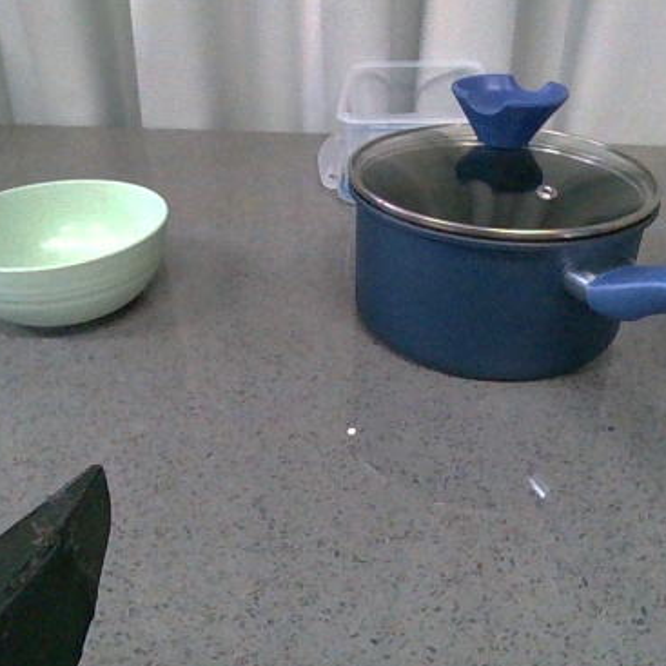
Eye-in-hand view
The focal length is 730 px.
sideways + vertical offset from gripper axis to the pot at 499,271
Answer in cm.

7.2 cm to the right and 8.3 cm down

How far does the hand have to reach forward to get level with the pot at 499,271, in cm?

~24.1 cm

